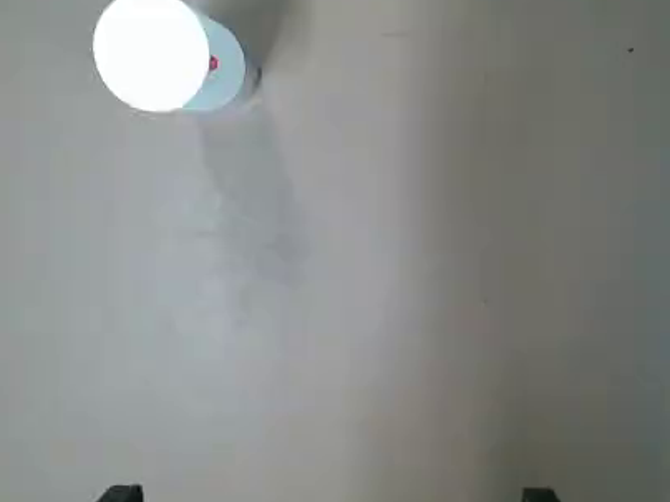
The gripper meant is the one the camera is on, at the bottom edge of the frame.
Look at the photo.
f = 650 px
Q1. Find: distance between gripper tips and the oil pot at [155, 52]. A rough figure will do.
A1. It measures 263 millimetres.

